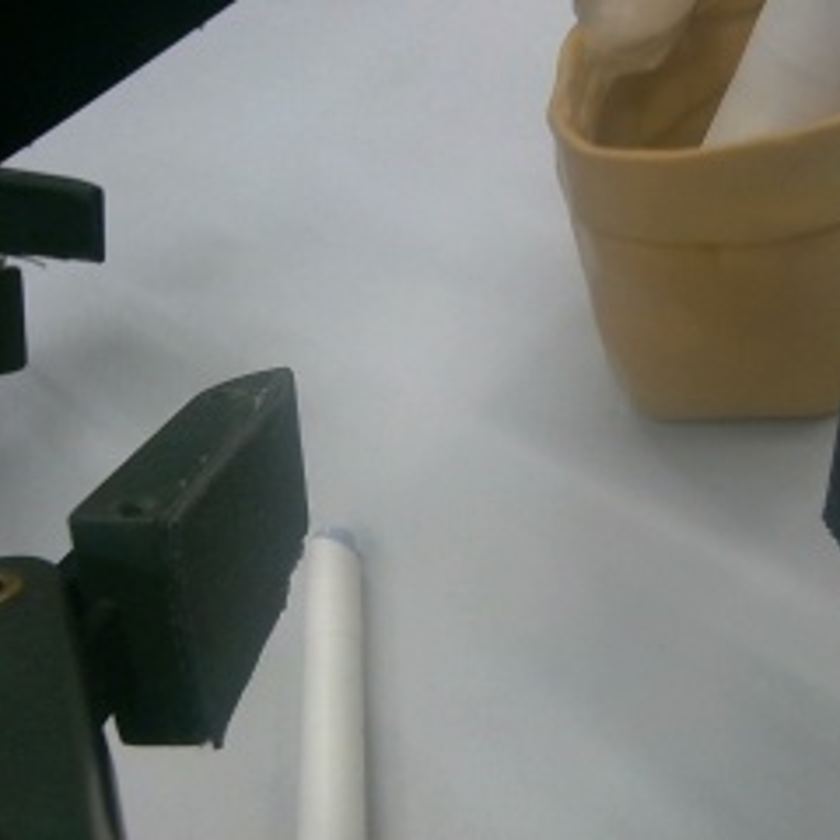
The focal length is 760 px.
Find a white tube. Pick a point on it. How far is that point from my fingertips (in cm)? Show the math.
Where the fingertips would meet: at (573, 464), depth ≈ 11.2 cm
White tube: at (330, 785), depth ≈ 14.5 cm
Ahead = object depth - fingertip depth = 14.5 - 11.2 = 3.3 cm
Right of the fingertips ≈ -4.4 cm
Down from the fingertips ≈ 6.4 cm
Total distance = √(ahead² + right² + down²) = √(3.3² + (-4.4)² + 6.4²) = 8.4 cm
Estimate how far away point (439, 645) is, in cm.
16.2
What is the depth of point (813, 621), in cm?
14.4
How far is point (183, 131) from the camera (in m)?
0.37
